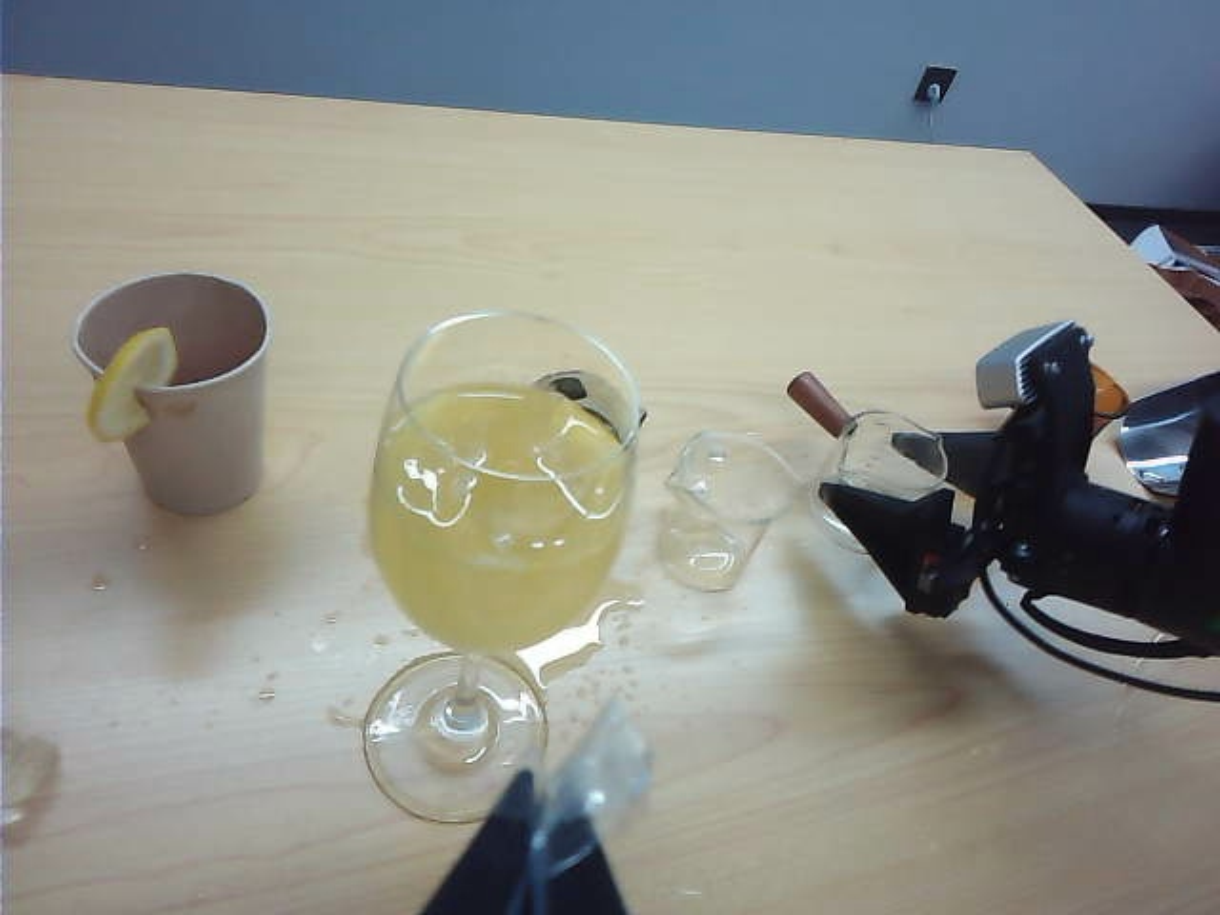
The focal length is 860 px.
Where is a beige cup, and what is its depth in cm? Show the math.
Pixel: (197, 458)
Endpoints: (144, 278), (252, 492)
Size in pixels = √((252 - 144)² + (492 - 278)²) = 240 px
Actual size ≈ 10.8 cm
Depth = focal length · actual size / size in pixels = 860 · 10.8 / 240 = 38.7 cm
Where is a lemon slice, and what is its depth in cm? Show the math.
Pixel: (145, 361)
Endpoints: (103, 438), (161, 327)
Size in pixels = √((161 - 103)² + (438 - 327)²) = 125 px
Actual size ≈ 4.8 cm
Depth = focal length · actual size / size in pixels = 860 · 4.8 / 125 = 33.0 cm
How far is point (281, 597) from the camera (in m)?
0.395
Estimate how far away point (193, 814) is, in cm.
32.7
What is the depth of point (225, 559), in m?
0.402
